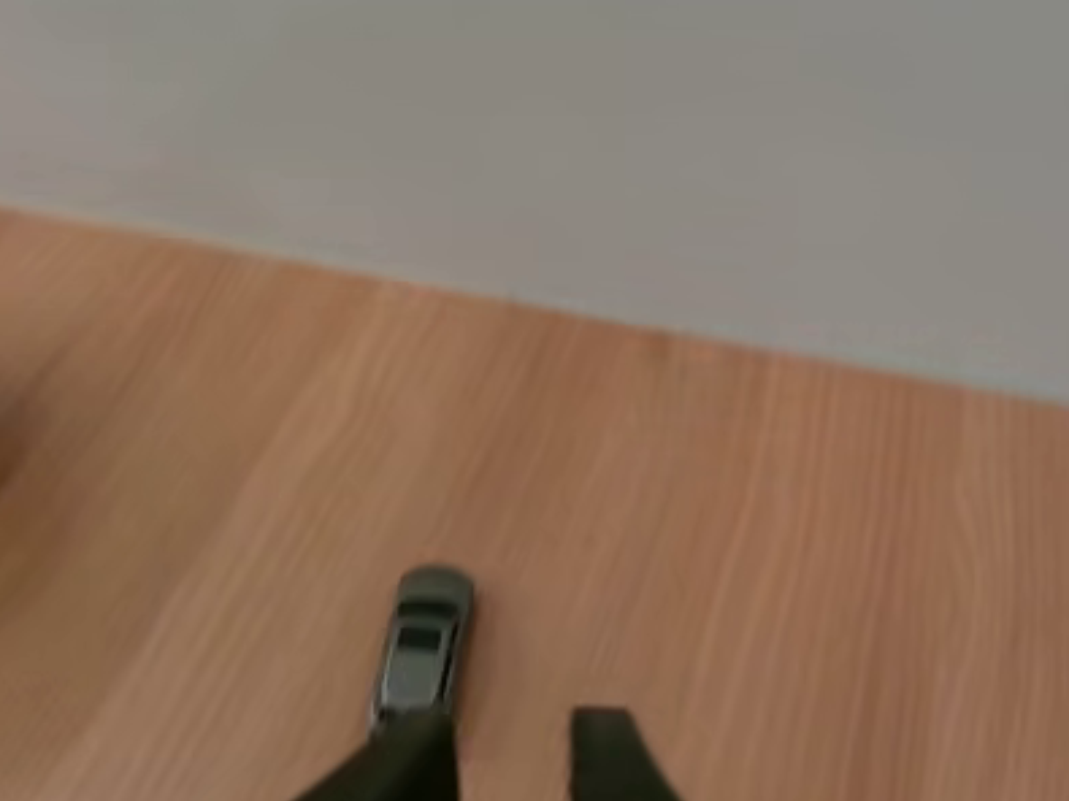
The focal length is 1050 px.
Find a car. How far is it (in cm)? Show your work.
Position in the image: (437, 596)
Endpoints: (386, 644), (458, 658)
Apparent size = √((458 − 386)² + (658 − 644)²) = 73 px
True size ≈ 2.4 cm
Depth = focal length × true size / apparent size = 1050 × 2.4 / 73 = 34.5 cm
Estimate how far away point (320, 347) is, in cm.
46.1
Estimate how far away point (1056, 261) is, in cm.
39.2
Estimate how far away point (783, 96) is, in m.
0.371
